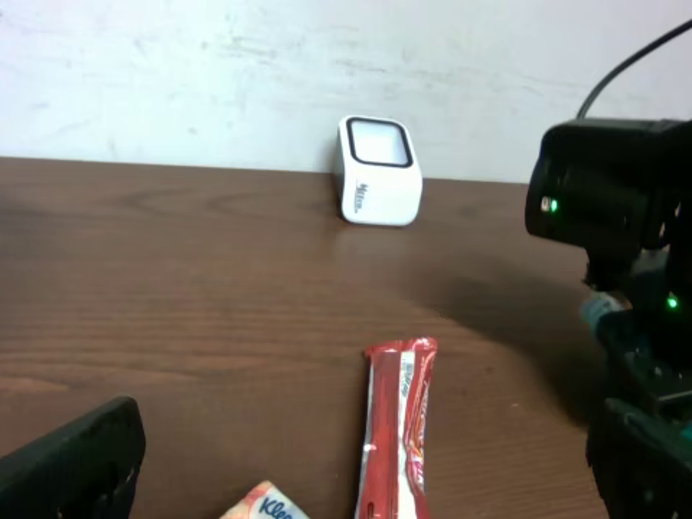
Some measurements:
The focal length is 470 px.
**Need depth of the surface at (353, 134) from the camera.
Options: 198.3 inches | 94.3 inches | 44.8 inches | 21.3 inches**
21.3 inches

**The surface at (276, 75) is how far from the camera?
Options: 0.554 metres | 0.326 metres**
0.554 metres

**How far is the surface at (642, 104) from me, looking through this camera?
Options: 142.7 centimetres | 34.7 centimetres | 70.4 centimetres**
70.4 centimetres

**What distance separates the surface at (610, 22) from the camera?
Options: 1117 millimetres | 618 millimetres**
618 millimetres

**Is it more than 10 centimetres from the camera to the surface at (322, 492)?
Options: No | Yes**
Yes

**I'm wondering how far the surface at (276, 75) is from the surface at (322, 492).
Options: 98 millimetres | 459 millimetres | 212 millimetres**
459 millimetres

